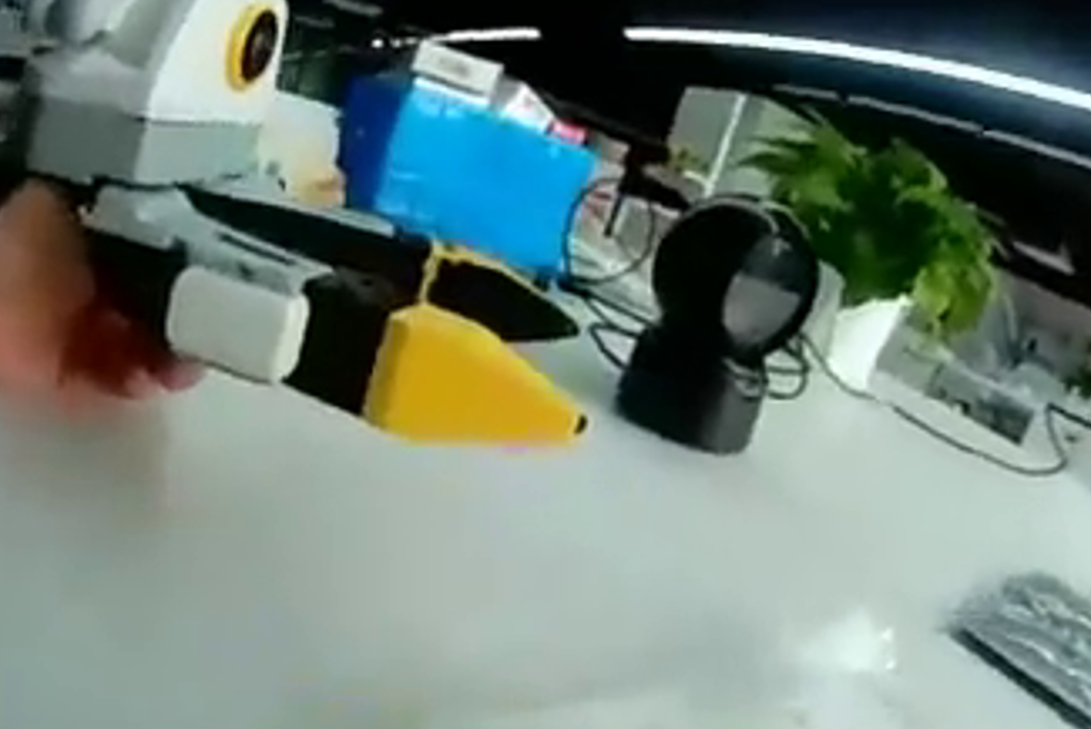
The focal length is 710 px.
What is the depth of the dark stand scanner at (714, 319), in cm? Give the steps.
Physical size ≈ 7.8 cm
Endpoints: (652, 291), (777, 348)
Size in pixels = sqrt((777 - 652)^2 + (348 - 291)^2) = 137 px
Depth = focal length * physical size / size in pixels = 710 * 7.8 / 137 = 40.4 cm
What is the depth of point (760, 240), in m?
0.362
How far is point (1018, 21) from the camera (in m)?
2.827
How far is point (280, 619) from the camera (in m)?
0.155
